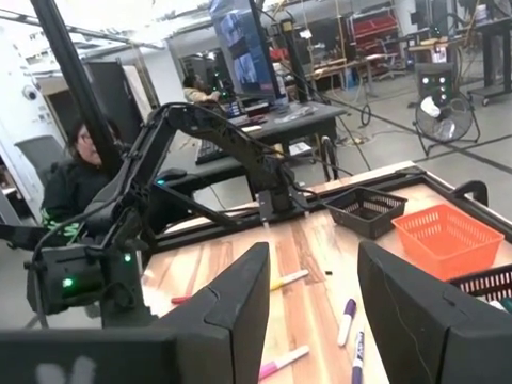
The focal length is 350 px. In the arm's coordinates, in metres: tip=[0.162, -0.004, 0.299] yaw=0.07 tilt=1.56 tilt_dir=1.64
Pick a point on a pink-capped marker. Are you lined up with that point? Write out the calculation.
Pink-capped marker: at (271, 367)
Spot straight below the gripper: below the image
Error right in the image ~ -0.085 m
Error up in the image ~ 0.254 m
Image right, in the arm's axes = (cos(yaw), sin(yaw)) = (cos(0.07), sin(0.07)) = (0.998, 0.070)
Image up, in the arm's axes = (-sin(yaw), cos(yaw)) = (-0.070, 0.998)
Move = error right * image right + error up * image up = -0.085 * (0.998, 0.070) + 0.254 * (-0.070, 0.998) = (-0.103, 0.248) m
New position = tip + move = (0.162, -0.004) + (-0.103, 0.248) = (0.059, 0.244) m
Length of the move = sqrt((-0.103)**2 + 0.248**2) = 0.269 m
Lined up (within 0.02 m)? 0.269 >= 0.02, so no
